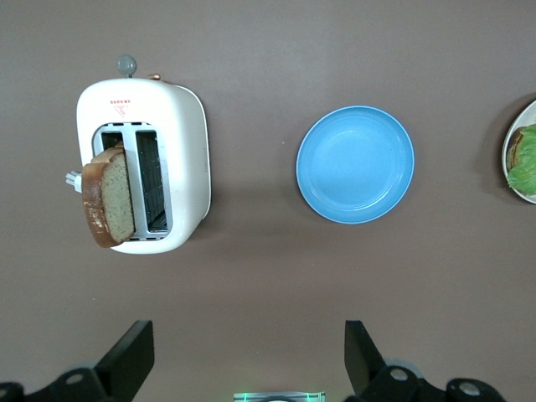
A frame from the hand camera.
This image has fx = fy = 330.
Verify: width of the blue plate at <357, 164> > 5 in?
Yes.
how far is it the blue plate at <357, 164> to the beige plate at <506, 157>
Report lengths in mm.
258 mm.
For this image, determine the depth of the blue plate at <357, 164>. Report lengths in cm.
56.0 cm.
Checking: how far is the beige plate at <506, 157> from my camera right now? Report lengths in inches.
21.9 in.
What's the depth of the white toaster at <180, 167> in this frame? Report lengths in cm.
40.5 cm.
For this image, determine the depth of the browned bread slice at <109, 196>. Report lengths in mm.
355 mm.
